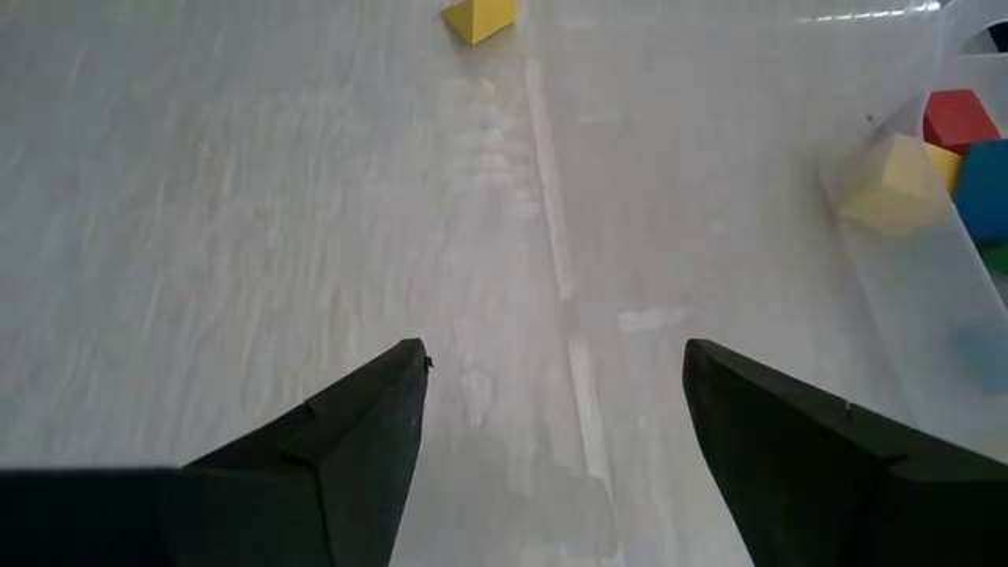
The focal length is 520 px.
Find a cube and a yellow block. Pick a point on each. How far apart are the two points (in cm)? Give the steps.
Cube: pixel (956, 120), depth ≈ 23.2 cm
Yellow block: pixel (893, 197), depth ≈ 22.1 cm
Offset in the image plane ≈ 5.2 cm
Depth offset = 23.2 - 22.1 = 1.1 cm
Distance = √(offset in the image plane² + depth offset²) = √(5.2² + 1.1²) = 5.3 cm
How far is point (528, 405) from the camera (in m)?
0.212
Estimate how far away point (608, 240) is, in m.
0.240
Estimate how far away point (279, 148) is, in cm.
24.4
